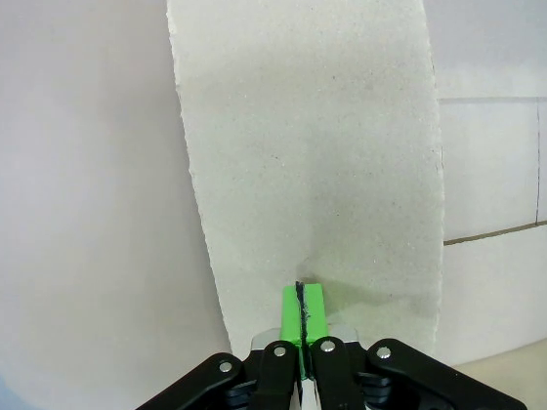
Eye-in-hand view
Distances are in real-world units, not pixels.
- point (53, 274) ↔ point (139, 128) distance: 16 centimeters
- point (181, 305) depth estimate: 26 centimeters
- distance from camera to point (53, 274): 27 centimeters
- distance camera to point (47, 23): 21 centimeters
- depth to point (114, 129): 23 centimeters
